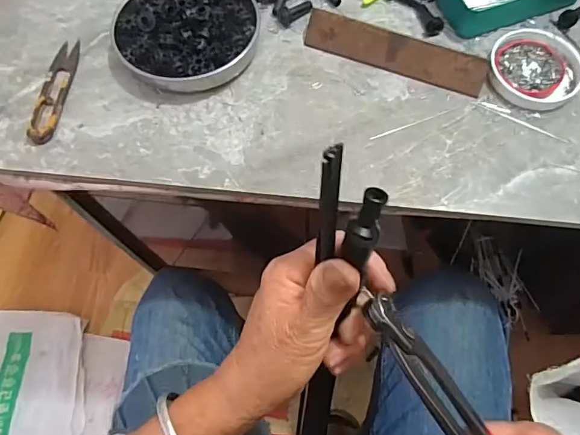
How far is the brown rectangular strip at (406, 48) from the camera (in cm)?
44.4
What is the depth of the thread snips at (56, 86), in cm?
43.1
